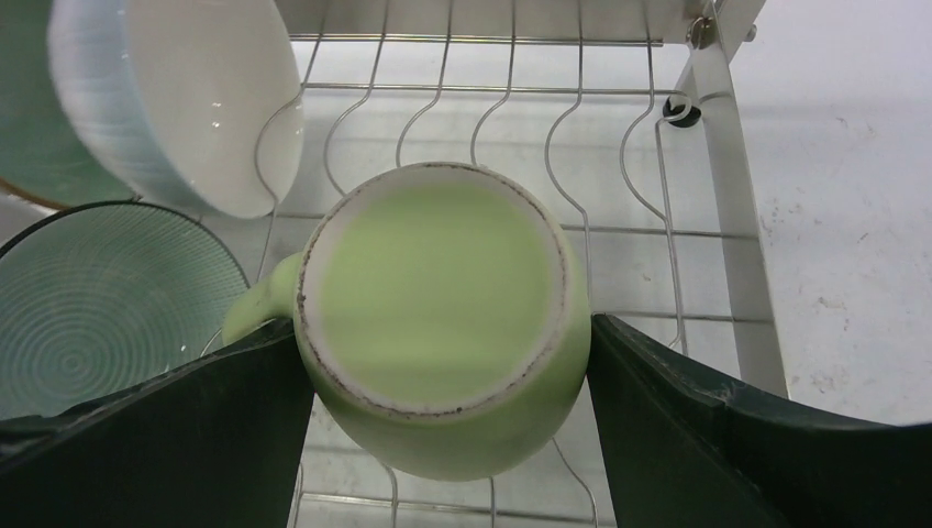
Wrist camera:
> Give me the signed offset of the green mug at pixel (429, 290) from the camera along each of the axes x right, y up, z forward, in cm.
(-0.7, -0.5, 9.5)
